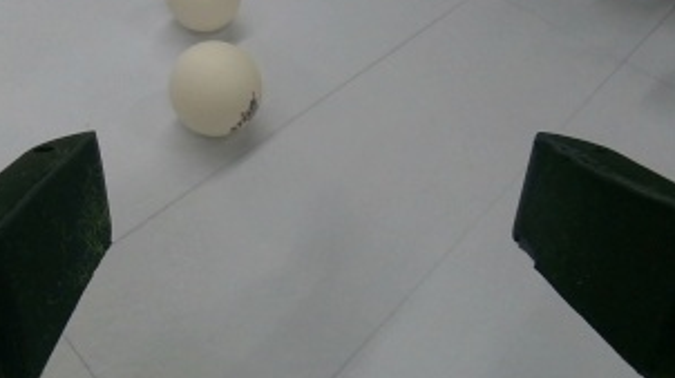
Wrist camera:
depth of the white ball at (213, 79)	19 cm
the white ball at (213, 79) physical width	4 cm
